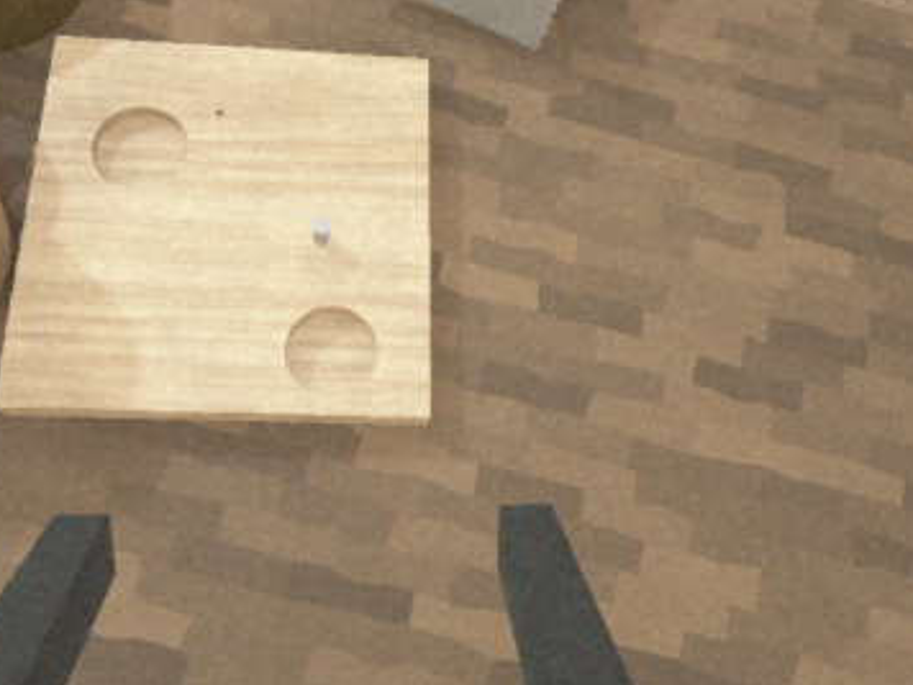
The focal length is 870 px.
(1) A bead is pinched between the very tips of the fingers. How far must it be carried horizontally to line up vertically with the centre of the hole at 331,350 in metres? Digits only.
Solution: 0.089
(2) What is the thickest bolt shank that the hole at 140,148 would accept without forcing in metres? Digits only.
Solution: 0.042
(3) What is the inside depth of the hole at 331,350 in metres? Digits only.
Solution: 0.012
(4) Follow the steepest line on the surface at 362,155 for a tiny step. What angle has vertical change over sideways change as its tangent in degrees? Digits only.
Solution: 0
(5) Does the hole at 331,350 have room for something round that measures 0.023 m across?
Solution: yes
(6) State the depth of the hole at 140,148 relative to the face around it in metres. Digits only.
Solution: 0.008
